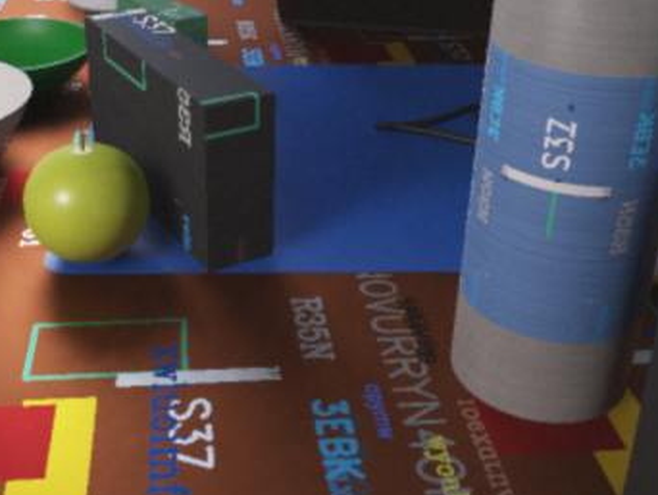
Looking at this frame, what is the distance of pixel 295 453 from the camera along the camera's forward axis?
38.5 centimetres

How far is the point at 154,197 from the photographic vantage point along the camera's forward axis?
21.10 inches

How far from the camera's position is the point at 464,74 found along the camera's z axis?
76.6cm

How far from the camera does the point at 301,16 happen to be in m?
0.85

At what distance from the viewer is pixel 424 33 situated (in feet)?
2.78

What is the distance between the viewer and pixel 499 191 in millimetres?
374

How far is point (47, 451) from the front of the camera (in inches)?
14.88

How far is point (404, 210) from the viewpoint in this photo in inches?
22.21

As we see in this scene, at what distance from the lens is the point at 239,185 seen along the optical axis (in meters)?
0.48
